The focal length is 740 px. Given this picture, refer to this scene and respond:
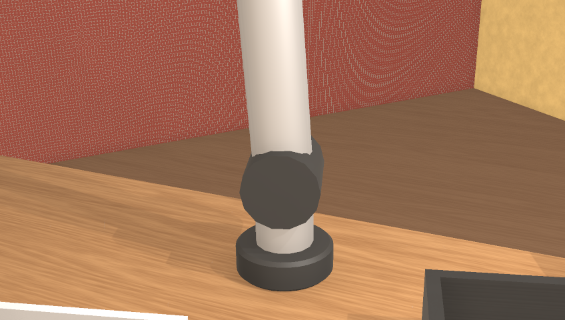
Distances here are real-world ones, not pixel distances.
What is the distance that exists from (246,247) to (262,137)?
0.435ft

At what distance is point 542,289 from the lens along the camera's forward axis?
653 mm

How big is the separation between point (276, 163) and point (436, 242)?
0.844ft

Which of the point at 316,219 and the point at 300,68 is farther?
the point at 316,219

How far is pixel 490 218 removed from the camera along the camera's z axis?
9.428 feet

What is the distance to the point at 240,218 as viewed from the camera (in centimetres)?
94.9

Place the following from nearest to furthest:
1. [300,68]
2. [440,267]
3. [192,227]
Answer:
[300,68] < [440,267] < [192,227]

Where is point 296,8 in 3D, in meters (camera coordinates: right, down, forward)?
(0.014, -0.145, 0.708)

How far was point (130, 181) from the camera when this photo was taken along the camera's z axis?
106.6cm

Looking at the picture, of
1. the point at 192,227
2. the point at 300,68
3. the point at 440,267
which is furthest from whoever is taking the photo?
the point at 192,227

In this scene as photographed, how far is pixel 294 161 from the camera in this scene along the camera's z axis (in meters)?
0.735

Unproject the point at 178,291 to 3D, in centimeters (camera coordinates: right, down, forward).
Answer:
(-11.1, 14.0, 78.7)

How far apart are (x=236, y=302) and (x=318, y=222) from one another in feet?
0.672

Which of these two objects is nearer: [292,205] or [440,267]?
[292,205]

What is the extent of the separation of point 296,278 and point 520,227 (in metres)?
2.211

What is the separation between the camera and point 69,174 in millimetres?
1092

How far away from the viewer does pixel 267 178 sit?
2.441 feet

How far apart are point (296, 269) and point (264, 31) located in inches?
9.76

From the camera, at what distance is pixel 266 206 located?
2.479 ft

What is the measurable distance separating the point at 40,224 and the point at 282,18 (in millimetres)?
445

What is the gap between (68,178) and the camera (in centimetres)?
107.8

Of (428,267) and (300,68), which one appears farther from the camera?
(428,267)

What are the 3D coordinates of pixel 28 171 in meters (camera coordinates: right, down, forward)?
(-0.378, 0.017, 1.103)
